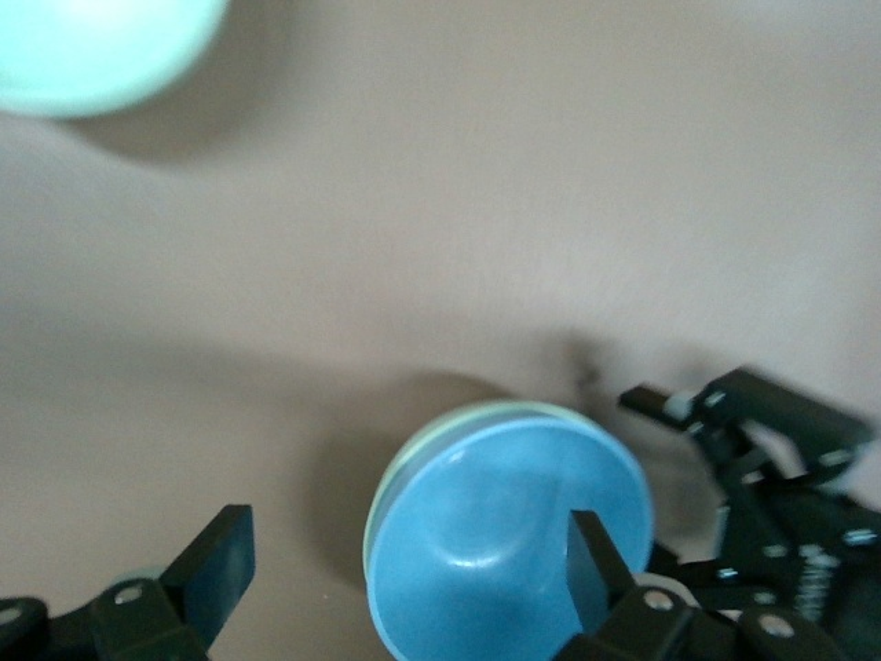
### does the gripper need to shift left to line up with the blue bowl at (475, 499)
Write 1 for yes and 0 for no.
0

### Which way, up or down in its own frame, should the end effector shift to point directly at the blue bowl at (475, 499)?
Down

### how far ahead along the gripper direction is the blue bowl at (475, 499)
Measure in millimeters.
Around 110 millimeters

